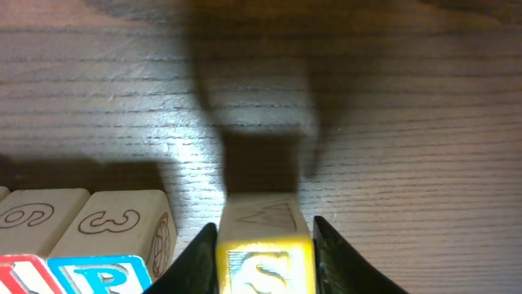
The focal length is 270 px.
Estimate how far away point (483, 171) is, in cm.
10.7
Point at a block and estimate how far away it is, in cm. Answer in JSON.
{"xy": [112, 251], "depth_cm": 8.2}
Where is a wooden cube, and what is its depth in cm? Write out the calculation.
Location: (265, 243)
Edges: (218, 243), (312, 243)
Size in pixels = 312 − 218 = 94 px
True size ≈ 3.0 cm
Depth = focal length × true size / size in pixels = 270 × 3.0 / 94 = 8.6 cm
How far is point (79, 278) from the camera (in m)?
0.09
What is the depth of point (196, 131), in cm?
9.3
